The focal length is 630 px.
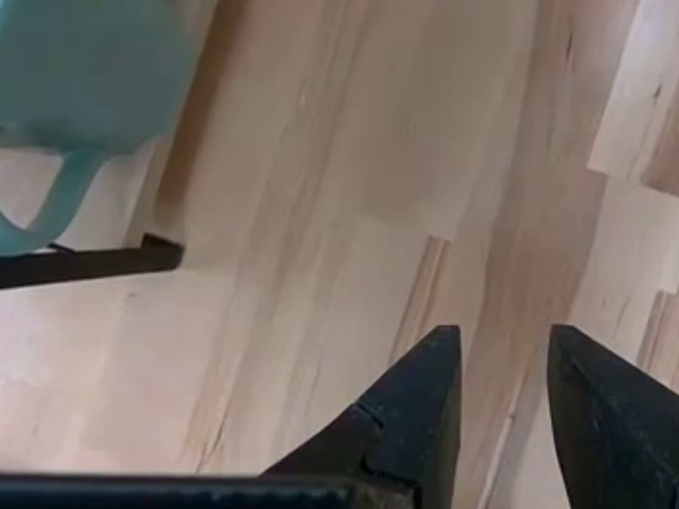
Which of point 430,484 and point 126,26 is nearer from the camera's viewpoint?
point 430,484

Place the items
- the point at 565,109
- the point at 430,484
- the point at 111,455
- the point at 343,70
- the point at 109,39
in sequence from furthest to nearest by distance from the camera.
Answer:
1. the point at 111,455
2. the point at 343,70
3. the point at 565,109
4. the point at 109,39
5. the point at 430,484

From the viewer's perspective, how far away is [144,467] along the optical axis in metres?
0.302

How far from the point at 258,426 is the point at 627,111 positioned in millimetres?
212

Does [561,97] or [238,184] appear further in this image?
[238,184]

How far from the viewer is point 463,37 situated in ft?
0.876

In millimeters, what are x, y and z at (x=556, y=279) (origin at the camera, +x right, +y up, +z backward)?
(92, -11, -255)

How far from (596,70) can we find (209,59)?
17.2 cm

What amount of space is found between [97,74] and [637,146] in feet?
0.660

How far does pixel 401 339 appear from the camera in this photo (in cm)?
27.2

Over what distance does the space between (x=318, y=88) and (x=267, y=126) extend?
2.8cm

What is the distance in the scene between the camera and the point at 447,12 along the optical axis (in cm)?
26.9

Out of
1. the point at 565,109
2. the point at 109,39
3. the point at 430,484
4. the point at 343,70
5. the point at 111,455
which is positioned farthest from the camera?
the point at 111,455

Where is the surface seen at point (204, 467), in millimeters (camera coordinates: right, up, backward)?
(-58, -95, -295)

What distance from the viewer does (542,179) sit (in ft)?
0.844

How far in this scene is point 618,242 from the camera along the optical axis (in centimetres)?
24.9

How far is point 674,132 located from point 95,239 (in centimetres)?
23.6

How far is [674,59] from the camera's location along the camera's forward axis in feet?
0.799

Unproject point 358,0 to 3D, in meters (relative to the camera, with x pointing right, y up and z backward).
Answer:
(0.009, 0.112, -0.279)

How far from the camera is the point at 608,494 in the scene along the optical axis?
73 millimetres

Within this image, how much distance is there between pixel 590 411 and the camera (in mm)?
77

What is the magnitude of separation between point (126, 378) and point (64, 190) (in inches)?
4.58

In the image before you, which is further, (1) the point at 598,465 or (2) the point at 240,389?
(2) the point at 240,389
